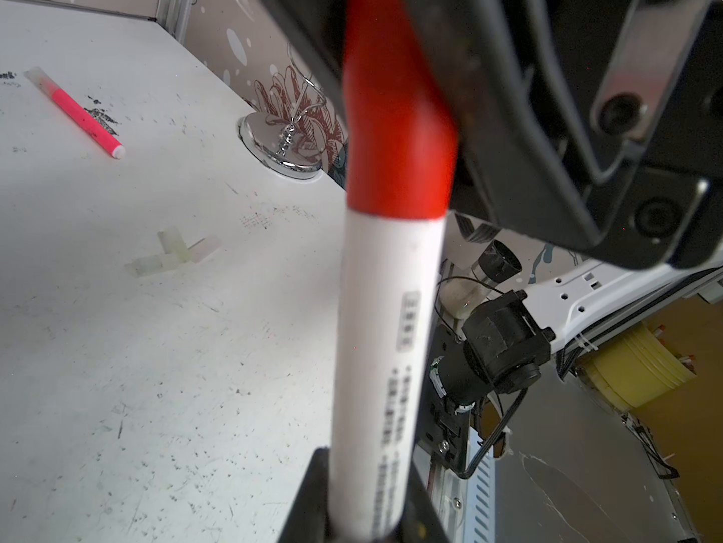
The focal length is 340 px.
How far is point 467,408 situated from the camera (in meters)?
0.42

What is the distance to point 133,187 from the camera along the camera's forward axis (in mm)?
368

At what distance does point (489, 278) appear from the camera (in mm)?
528

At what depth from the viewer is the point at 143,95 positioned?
0.47 metres

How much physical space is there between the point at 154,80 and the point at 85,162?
231 mm

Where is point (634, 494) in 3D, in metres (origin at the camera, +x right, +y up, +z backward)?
(0.443, -0.337, -0.557)

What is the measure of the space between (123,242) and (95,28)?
0.41 m

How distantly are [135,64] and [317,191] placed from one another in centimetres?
32.4

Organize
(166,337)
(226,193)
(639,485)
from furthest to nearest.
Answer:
1. (639,485)
2. (226,193)
3. (166,337)

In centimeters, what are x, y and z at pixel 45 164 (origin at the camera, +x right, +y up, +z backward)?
(-30.7, 9.7, -32.5)

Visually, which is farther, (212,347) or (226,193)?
(226,193)

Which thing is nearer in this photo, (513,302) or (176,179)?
(513,302)

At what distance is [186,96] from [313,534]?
62.5 cm

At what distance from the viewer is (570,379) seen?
0.68 metres

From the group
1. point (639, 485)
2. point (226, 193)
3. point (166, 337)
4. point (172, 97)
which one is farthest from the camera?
point (639, 485)

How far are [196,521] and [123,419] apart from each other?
0.274 ft

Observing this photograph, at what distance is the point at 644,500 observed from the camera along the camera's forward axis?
563 mm

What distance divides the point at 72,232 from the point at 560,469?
2.104 ft

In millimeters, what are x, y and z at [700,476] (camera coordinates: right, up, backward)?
(704, -398, -713)

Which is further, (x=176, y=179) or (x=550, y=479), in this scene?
(x=550, y=479)

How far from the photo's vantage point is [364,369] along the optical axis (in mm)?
54

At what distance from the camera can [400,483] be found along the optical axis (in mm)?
62

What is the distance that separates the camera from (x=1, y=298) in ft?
0.79
